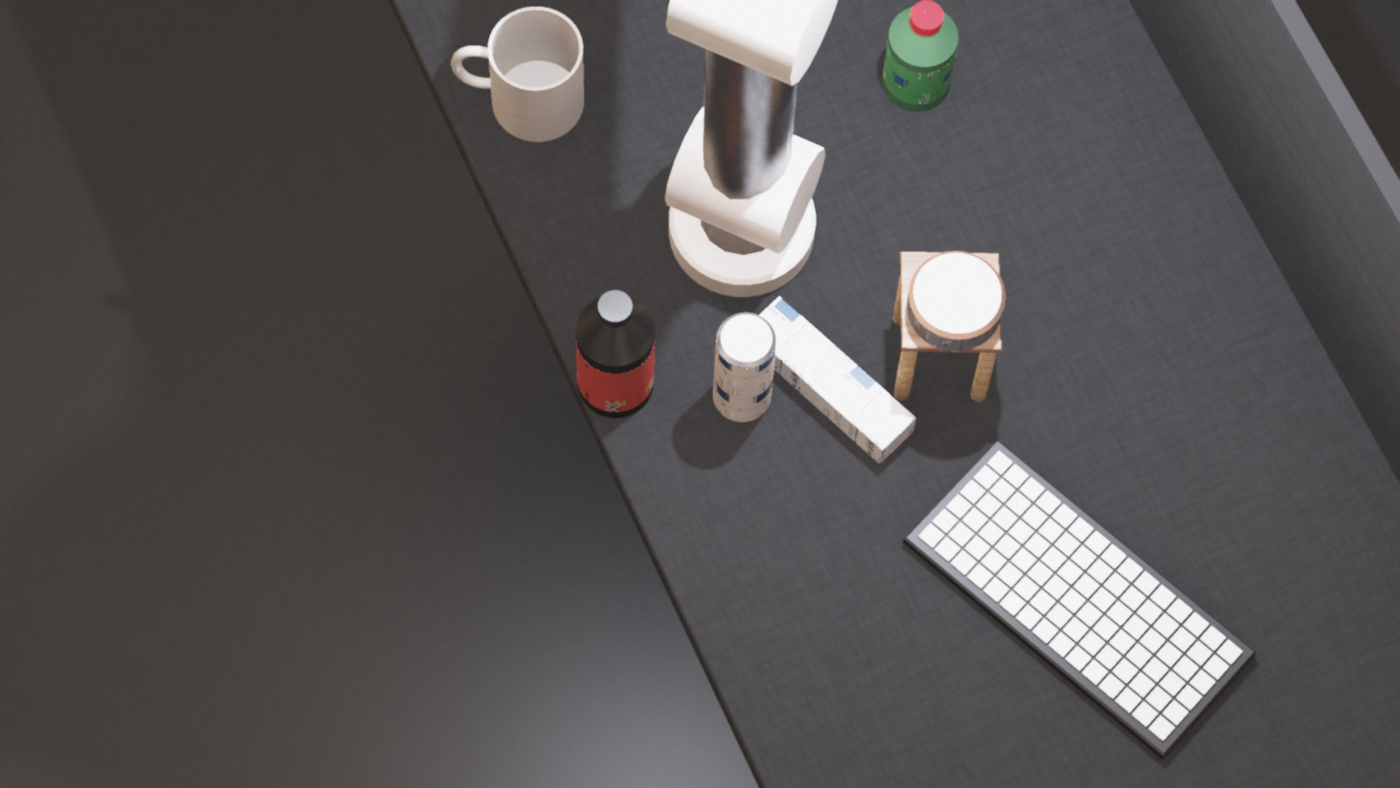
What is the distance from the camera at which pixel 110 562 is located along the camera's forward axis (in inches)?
152.62

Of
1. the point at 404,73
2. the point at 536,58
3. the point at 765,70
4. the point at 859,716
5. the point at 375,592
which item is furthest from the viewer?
the point at 404,73

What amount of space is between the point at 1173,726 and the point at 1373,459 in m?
0.327

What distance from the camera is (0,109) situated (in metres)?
4.089

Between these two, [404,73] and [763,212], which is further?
[404,73]

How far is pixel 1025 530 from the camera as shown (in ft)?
10.398

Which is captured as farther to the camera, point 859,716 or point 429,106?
point 429,106

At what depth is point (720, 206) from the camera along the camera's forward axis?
3.152m

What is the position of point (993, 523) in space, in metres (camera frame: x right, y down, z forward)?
(0.263, 0.116, 3.175)

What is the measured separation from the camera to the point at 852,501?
3.195m

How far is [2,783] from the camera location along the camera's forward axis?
3777 mm

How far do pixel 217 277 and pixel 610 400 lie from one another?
0.960 metres

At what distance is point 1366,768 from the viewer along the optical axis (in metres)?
3.107

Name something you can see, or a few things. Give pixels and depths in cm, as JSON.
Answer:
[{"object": "mug", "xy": [531, 73], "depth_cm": 335.3}, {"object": "can", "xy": [955, 301], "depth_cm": 309.9}]

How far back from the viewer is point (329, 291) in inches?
157.78

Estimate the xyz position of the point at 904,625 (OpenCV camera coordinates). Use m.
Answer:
(0.182, 0.206, 3.150)

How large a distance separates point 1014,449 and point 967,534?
102mm

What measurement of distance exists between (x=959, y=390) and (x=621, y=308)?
353 mm
